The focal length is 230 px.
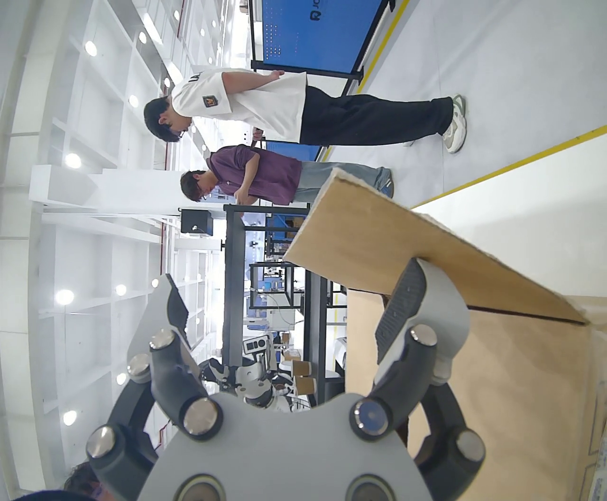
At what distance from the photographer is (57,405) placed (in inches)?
119.42

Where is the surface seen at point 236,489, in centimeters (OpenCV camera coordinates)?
(-1.2, 4.8, 4.4)

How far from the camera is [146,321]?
0.288ft

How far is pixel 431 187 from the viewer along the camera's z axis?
1.294 meters

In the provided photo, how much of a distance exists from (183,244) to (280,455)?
570.9 cm

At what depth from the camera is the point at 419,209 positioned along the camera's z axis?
0.449 metres

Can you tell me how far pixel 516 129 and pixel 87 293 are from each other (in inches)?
212.02

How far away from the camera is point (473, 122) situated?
995 mm

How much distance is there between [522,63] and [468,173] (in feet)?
1.481

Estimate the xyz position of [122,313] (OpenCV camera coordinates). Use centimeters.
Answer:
(-340.2, 120.3, 433.6)

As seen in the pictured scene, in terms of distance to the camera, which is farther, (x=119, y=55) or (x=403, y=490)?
(x=119, y=55)

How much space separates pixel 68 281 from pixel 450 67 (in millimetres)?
5144

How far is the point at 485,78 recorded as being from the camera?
3.005 ft

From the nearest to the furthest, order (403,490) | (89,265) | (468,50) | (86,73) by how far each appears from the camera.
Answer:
(403,490) < (468,50) < (86,73) < (89,265)

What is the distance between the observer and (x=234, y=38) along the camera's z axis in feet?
15.220

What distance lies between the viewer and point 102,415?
376.5cm

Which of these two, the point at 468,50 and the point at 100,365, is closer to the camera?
the point at 468,50

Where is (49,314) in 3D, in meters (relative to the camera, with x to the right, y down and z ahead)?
(-3.557, 0.900, 3.065)

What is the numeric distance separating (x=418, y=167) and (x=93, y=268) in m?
5.025

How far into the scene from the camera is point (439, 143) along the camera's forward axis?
1224mm

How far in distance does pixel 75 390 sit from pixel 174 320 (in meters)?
5.090

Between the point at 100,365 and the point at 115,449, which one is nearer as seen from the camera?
the point at 115,449

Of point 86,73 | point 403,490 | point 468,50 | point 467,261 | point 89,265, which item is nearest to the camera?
point 403,490
